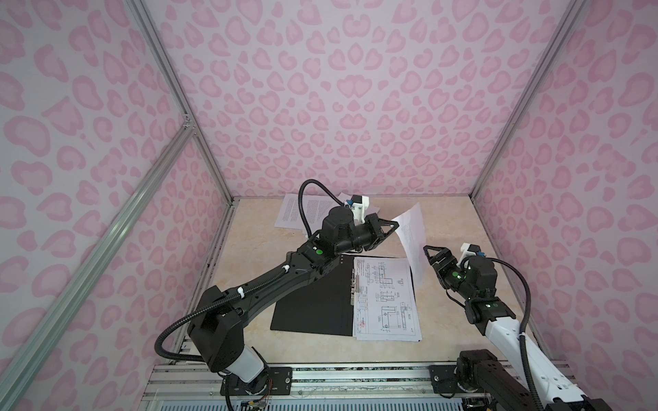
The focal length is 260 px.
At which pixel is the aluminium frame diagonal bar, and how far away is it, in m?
(187, 130), 0.906 m
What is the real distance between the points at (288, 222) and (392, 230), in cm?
58.6
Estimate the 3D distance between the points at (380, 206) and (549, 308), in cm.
69.8
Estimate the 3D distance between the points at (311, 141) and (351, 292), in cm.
61.4
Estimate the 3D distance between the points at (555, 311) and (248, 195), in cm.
129.0
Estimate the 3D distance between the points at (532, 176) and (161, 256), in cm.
128.9
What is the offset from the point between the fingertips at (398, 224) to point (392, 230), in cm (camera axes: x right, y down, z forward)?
-2.0, 1.7, -2.3
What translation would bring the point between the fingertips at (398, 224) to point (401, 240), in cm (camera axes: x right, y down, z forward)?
0.9, 4.5, -0.6
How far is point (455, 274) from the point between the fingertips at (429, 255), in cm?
12.7
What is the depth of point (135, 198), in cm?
68.6
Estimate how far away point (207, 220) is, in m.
1.100
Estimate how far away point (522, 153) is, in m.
0.953
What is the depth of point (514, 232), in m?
1.005
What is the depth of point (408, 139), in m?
1.040
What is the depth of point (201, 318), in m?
0.447
